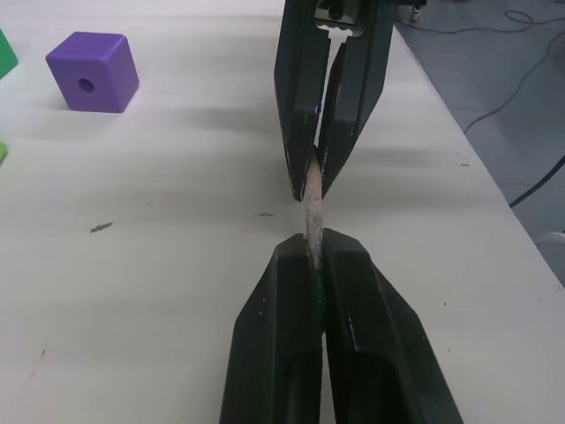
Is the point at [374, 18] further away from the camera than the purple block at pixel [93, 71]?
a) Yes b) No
b
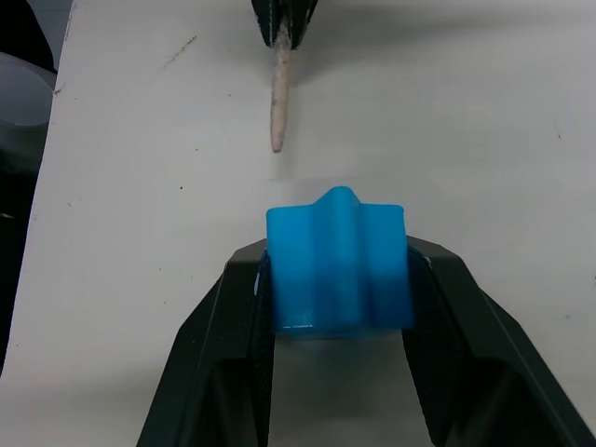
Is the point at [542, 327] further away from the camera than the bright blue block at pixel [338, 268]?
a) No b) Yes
b
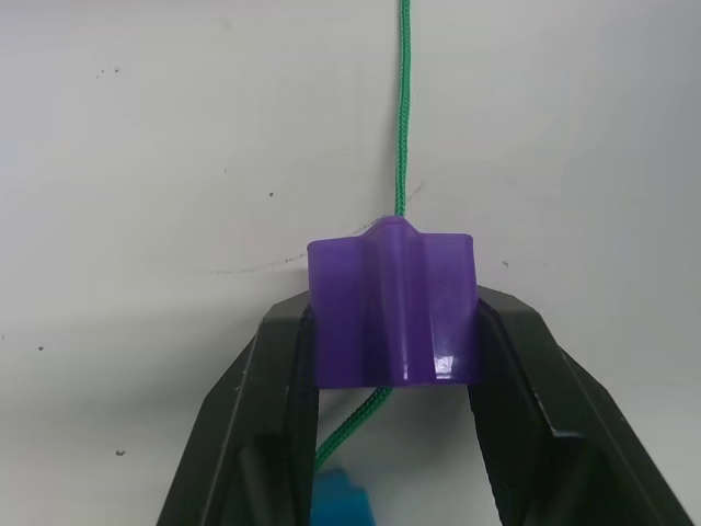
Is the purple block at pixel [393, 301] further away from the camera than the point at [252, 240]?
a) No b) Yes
a
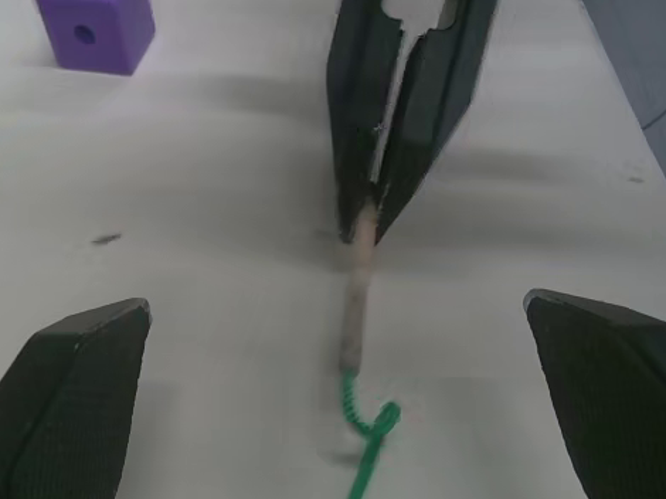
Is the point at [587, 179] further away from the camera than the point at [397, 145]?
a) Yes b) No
a
